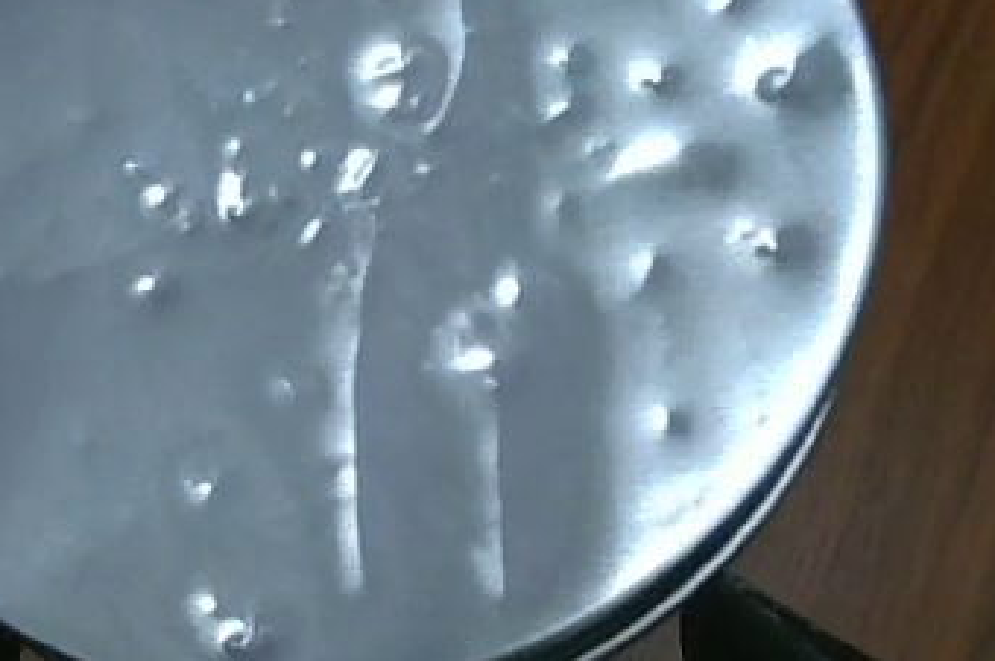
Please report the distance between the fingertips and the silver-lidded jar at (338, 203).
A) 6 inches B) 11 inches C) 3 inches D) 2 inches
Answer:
C
